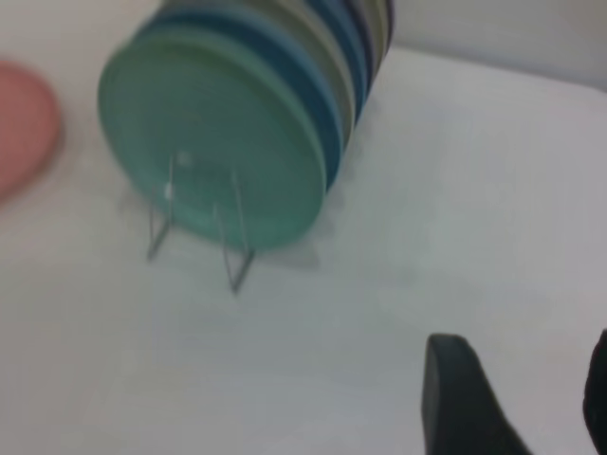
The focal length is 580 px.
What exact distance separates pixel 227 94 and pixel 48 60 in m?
0.353

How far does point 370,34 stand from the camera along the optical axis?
502 millimetres

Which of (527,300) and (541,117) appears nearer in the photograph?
(527,300)

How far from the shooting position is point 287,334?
48.9 cm

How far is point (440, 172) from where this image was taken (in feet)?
2.009

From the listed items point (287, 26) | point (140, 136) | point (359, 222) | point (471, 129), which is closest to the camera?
point (287, 26)

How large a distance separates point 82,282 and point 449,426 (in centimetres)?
46.5

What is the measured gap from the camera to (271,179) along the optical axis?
1.547ft

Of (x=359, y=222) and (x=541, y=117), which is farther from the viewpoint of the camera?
(x=541, y=117)

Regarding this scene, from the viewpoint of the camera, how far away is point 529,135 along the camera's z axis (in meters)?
0.656

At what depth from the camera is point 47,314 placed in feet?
1.591

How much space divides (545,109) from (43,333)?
58.8 centimetres

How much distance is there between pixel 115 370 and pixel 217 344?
0.269 ft

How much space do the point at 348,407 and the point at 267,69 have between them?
0.264m

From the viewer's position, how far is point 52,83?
644 mm

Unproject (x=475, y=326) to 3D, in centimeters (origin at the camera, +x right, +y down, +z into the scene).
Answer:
(15.5, 8.2, 50.6)

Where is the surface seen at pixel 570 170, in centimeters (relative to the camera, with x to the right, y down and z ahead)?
(29.3, -6.7, 62.8)

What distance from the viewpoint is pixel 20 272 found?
50.6cm

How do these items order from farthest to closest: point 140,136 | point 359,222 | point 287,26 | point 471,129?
point 471,129
point 359,222
point 140,136
point 287,26

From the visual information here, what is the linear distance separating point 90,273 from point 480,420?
1.539ft

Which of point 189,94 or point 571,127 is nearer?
point 189,94

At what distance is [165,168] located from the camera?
0.507m

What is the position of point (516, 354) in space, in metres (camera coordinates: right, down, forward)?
(0.185, 0.104, 0.494)
